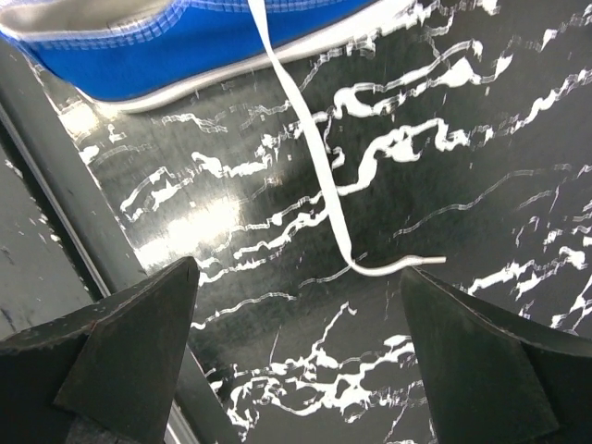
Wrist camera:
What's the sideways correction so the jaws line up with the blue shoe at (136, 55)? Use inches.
left 3.2 in
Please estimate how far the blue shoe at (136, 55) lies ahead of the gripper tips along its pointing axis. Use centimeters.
about 10.6 cm
